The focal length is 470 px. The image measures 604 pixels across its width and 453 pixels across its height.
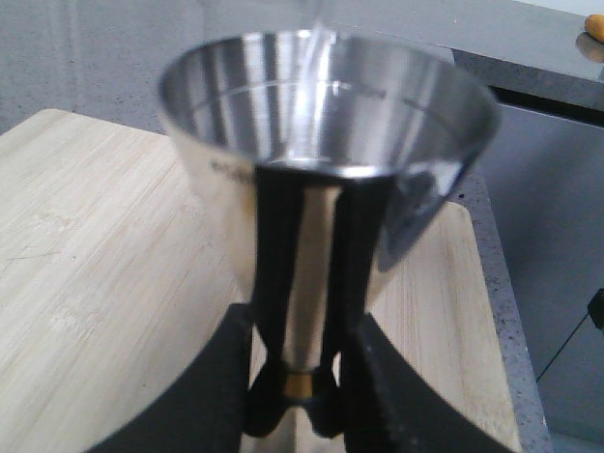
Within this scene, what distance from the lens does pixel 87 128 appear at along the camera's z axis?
12.54 inches

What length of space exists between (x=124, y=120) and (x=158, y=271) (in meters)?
0.165

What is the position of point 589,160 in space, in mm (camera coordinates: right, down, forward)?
(431, -99, 720)

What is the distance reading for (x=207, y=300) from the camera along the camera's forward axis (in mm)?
218

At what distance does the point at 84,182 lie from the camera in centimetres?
27.1

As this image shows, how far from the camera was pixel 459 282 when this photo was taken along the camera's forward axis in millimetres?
260

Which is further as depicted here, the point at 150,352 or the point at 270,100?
the point at 150,352

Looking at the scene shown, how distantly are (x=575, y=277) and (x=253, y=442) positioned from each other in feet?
2.711

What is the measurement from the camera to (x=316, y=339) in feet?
0.323

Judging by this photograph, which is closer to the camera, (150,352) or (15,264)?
(150,352)

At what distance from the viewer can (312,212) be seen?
69 mm

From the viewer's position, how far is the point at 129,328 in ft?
0.652

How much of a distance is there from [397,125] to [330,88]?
0.020m

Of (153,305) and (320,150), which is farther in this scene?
(153,305)

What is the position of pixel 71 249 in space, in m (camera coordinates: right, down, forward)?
(-0.110, 0.011, 0.228)

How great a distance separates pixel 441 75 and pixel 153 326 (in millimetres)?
151

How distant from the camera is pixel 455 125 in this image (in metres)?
0.114

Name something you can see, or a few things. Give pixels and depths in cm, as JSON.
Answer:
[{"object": "jigger", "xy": [330, 139], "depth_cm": 13.1}]
